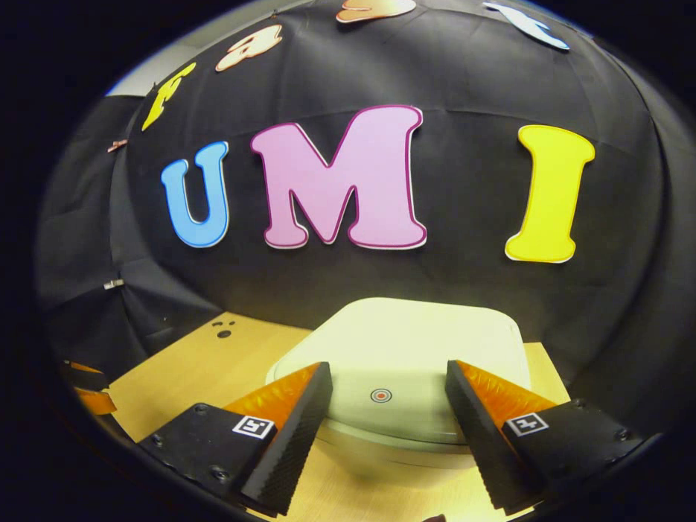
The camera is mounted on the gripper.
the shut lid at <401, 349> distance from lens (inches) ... 7.5
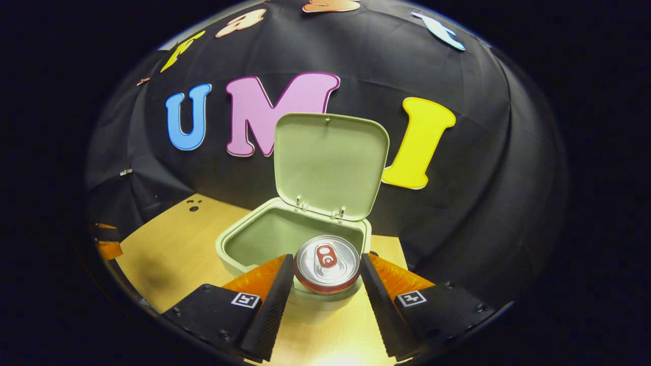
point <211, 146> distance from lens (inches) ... 18.9
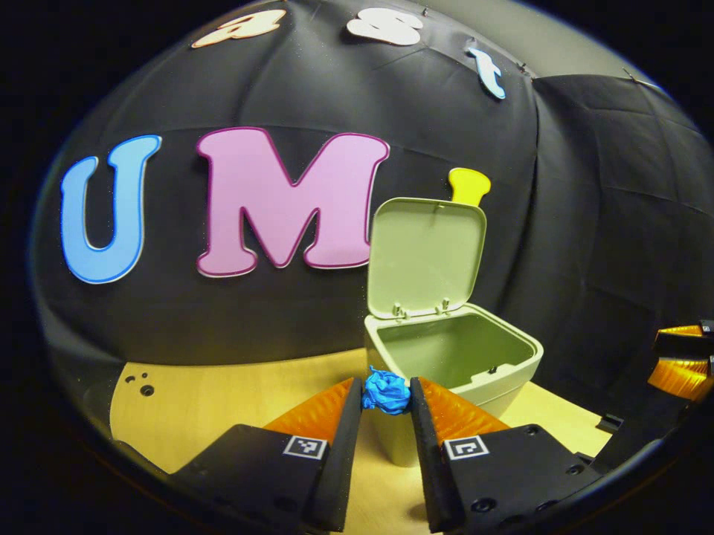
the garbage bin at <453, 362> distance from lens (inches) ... 15.9
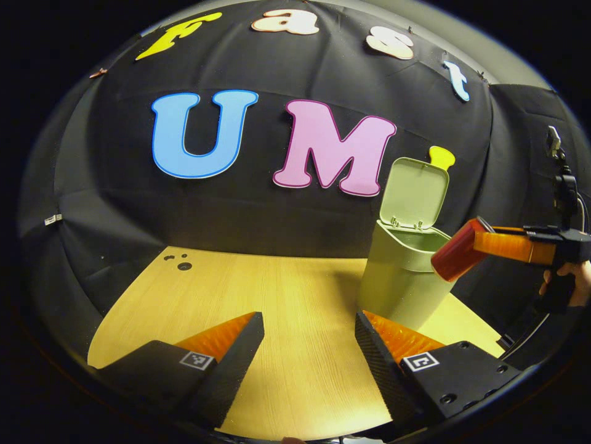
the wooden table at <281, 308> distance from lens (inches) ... 19.1
